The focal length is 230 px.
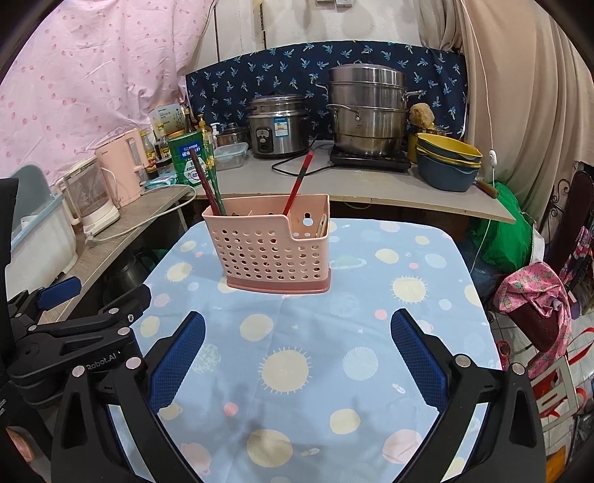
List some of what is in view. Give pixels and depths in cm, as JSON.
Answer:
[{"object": "cloth", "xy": [371, 316], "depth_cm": 32.5}]

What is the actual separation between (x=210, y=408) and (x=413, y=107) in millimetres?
1011

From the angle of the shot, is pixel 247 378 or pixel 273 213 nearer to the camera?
pixel 247 378

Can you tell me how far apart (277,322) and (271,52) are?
1146mm

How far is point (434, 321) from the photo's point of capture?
0.30m

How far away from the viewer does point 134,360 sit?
2.49 inches

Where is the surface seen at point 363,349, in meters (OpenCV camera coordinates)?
(0.088, 0.135, 0.284)

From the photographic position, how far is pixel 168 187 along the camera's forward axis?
2.307 feet

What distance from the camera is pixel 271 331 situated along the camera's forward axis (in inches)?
12.71

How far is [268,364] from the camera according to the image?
28.2cm

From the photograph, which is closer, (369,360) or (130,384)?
(130,384)

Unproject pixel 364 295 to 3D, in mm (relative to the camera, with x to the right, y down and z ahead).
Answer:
(107, 75, 359)

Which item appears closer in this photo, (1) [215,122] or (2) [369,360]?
(2) [369,360]

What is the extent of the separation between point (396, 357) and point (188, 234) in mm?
556

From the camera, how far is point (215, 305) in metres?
0.37

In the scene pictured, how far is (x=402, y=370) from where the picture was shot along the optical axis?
0.25 metres

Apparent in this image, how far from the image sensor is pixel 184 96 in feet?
3.26

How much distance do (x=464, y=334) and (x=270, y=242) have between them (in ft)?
1.09
